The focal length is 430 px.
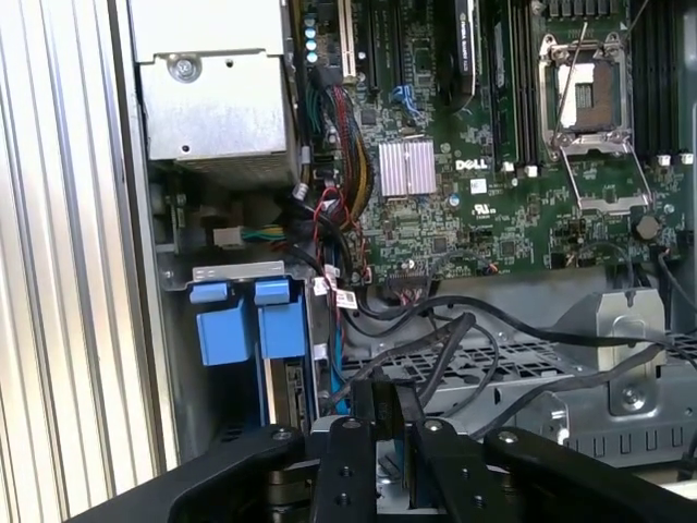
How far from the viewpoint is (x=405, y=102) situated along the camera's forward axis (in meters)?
0.340

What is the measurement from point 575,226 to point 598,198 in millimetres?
31

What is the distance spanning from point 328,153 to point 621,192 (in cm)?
25.2

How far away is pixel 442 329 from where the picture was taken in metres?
0.359

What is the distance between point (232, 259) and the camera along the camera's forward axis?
268mm

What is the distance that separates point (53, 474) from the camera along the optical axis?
35.8 cm

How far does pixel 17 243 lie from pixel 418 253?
1.070 feet

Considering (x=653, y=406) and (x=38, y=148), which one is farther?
(x=38, y=148)

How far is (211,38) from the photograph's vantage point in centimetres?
19.1

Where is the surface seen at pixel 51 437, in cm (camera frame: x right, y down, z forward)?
(-24.7, 14.2, 35.6)

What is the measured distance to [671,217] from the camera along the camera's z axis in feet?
1.212

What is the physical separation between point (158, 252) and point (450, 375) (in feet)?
0.689

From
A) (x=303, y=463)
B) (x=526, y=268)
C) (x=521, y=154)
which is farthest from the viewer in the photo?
(x=526, y=268)

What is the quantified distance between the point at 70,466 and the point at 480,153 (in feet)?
1.414

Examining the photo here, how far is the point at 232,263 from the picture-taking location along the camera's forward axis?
0.268 m

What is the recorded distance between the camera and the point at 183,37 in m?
0.190

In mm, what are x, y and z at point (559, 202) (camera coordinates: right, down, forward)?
(179, -55, 363)

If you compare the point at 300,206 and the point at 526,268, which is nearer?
the point at 300,206

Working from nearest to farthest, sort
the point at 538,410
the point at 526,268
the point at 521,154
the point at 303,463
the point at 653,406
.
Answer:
1. the point at 303,463
2. the point at 538,410
3. the point at 653,406
4. the point at 521,154
5. the point at 526,268

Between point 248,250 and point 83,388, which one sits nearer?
point 248,250

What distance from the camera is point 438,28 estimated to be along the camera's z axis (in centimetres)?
33.9

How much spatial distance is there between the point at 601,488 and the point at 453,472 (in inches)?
1.08

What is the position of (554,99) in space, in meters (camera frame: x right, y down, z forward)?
(0.171, -0.139, 0.354)
